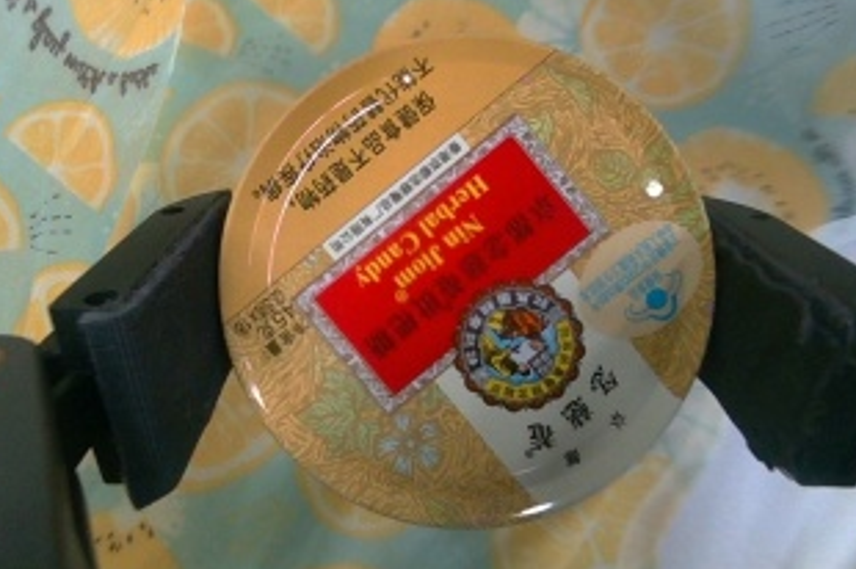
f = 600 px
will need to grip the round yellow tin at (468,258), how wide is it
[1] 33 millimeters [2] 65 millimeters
2
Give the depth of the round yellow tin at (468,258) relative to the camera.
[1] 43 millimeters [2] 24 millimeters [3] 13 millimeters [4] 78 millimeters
4
